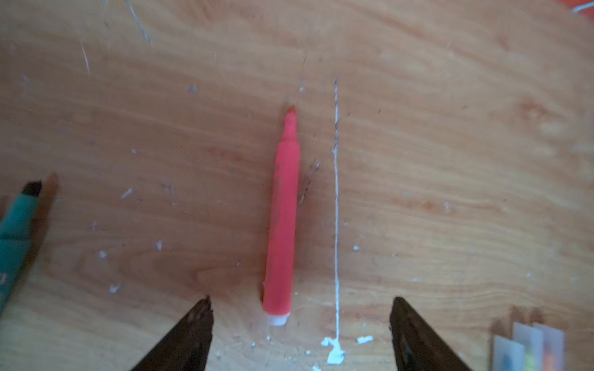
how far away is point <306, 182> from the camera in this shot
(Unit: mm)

155 mm.

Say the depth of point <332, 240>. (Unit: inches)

About 6.0 in.

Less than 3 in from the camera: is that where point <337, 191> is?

No.

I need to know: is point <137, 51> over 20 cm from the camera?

No.

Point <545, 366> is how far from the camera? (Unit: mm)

Depth: 162 mm.

